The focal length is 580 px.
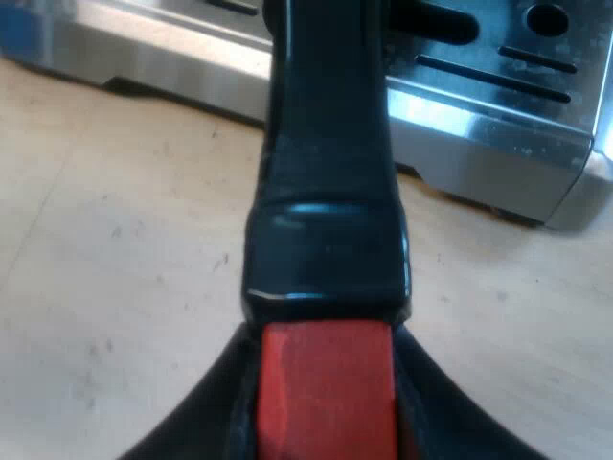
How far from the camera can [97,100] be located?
31.1 cm

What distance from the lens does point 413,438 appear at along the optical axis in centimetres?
7.3

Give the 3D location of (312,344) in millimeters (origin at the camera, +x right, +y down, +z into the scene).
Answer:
(0, 16, 88)

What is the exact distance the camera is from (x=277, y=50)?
111 millimetres

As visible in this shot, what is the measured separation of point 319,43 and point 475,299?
0.622ft

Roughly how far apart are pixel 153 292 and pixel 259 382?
0.647ft

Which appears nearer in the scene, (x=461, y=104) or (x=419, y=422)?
(x=419, y=422)

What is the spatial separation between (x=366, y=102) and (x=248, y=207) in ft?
0.623

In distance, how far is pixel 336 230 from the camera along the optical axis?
0.307 feet

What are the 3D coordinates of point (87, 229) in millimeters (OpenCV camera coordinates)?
(-110, -5, 285)

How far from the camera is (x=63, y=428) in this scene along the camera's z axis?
252mm

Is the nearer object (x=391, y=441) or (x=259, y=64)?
(x=391, y=441)

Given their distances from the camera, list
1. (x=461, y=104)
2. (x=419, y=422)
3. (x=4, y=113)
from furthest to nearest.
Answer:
(x=4, y=113) → (x=461, y=104) → (x=419, y=422)

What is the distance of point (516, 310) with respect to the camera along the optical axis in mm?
271

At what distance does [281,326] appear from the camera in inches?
3.50

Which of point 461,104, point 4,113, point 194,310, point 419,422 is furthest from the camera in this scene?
point 4,113

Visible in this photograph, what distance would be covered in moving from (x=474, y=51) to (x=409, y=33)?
3.0cm

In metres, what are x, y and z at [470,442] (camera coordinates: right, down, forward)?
(0.018, 0.024, 0.069)

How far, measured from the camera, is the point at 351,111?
0.341ft

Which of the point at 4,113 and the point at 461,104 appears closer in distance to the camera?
the point at 461,104

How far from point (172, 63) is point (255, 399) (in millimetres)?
216

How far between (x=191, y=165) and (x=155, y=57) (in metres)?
0.055

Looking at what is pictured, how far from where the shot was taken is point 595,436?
25.1cm
